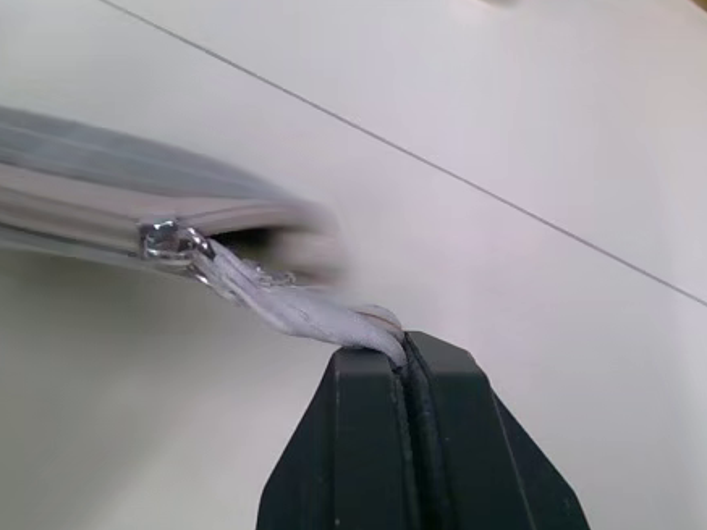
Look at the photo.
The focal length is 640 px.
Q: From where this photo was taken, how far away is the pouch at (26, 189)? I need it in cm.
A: 11.3
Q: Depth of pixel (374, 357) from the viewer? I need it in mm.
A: 84
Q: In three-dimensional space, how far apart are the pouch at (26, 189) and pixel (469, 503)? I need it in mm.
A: 95
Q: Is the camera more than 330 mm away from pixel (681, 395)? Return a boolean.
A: False
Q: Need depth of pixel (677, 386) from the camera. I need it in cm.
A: 24.6
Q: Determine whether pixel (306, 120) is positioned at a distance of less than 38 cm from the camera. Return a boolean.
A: True
